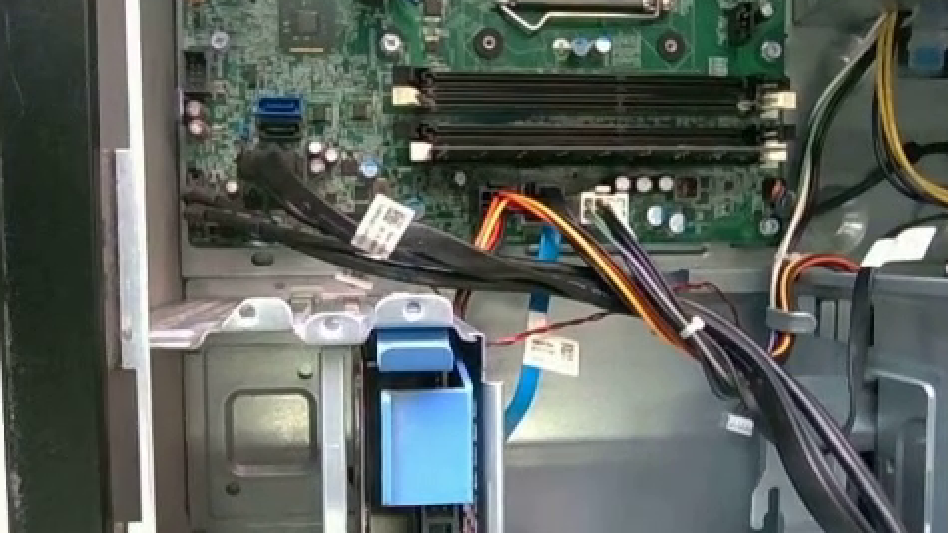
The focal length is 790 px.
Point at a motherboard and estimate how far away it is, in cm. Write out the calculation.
Location: (452, 2)
Opposite edges: (180, 23), (783, 23)
Apparent span = 783 - 180 = 603 px
Physical span ≈ 24.3 cm
Distance = focal length × physical span / apparent span = 790 × 24.3 / 603 = 31.8 cm
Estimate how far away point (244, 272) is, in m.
0.319
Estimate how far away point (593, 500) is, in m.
0.348
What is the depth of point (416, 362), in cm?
17.4
